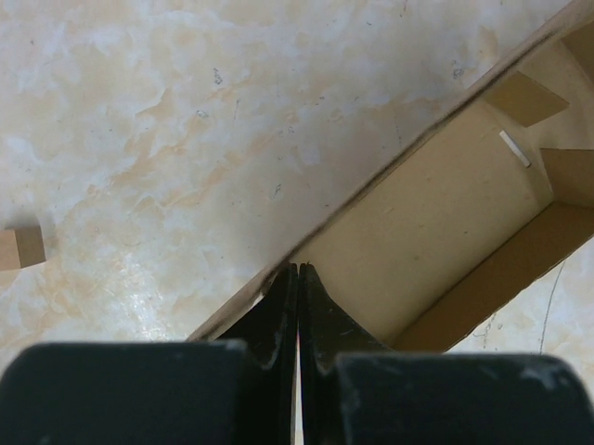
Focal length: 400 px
How far is the spot at pixel 460,256 away from the spot at pixel 583,86? Use centimeters. Roughly is fine. -> Approximately 13 cm
Please estimate how far the spot at pixel 206,183 lies from the spot at pixel 519,213. Use centimeters. Roughly is fine. -> Approximately 20 cm
Are the camera and the spot at pixel 573,171 separated by more than 40 cm? Return a boolean. -> False
Can you tell how far the spot at pixel 583,86 is from the camera? Use centimeters. Roughly is fine. -> Approximately 24 cm
Estimate, in the real 3D scene, the distance from the spot at pixel 360,82 to the spot at pixel 386,31. Use centimeters. Roughly is fine. -> Approximately 4 cm
